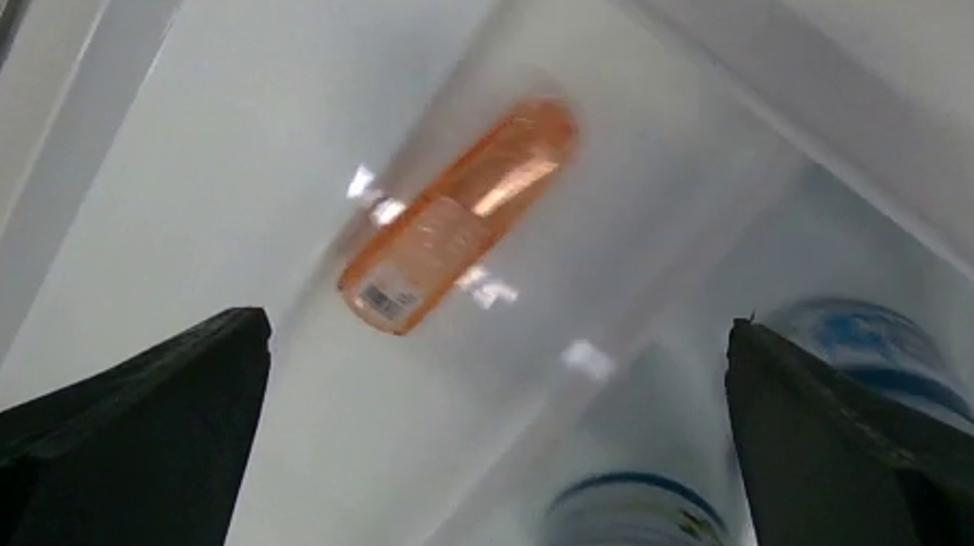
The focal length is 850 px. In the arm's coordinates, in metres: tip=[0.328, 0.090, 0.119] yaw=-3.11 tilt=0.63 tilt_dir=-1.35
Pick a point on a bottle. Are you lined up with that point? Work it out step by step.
Bottle: pixel (409, 265)
Spot straight below the gripper: (553, 209)
Gap right in the image ~ -0.041 m
Gap up in the image ~ -0.017 m
Image right, in the arm's axes = (cos(yaw), sin(yaw)) = (cos(-3.11), sin(-3.11)) = (-1.000, -0.032)
Image up, in the arm's axes = (-sin(yaw), cos(yaw)) = (0.032, -1.000)
Move = gap right * image right + gap up * image up = -0.041 * (-1.000, -0.032) + (-0.017) * (0.032, -1.000) = (0.040, 0.018) m
New position = tip + move = (0.328, 0.090) + (0.040, 0.018) = (0.368, 0.108) m
Distance to move = sqrt(0.040**2 + 0.018**2) = 0.044 m
Lined up (within 0.02 m)? 0.044 >= 0.02, so no
